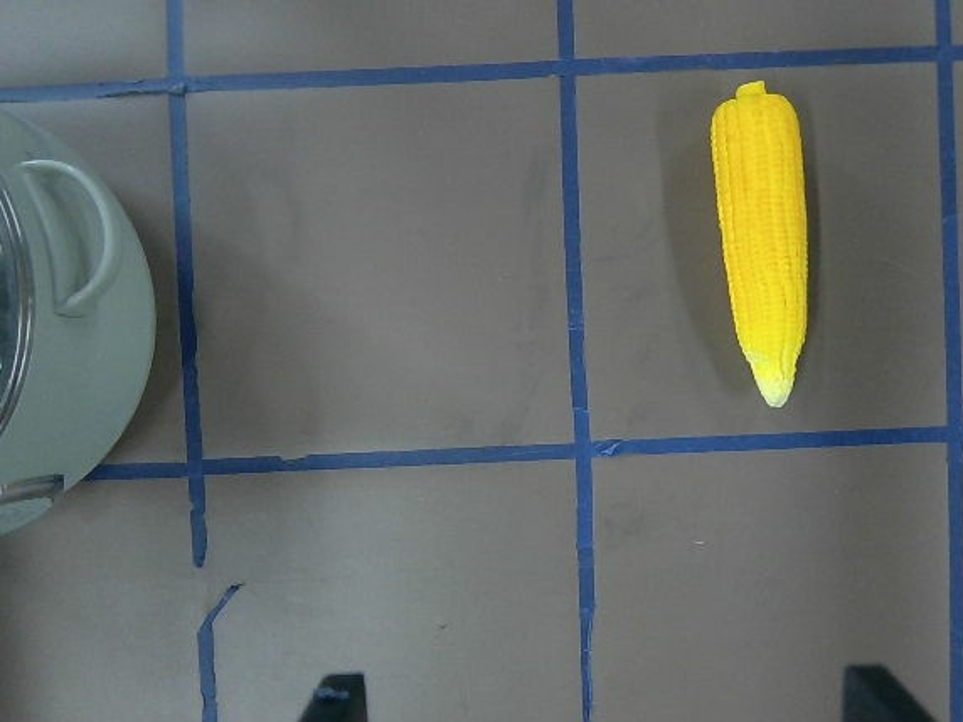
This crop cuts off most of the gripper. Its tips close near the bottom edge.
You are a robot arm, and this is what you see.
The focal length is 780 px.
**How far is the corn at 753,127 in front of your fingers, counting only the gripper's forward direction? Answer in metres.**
0.302 m

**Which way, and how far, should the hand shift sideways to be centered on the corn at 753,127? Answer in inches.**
Right by 4.1 in

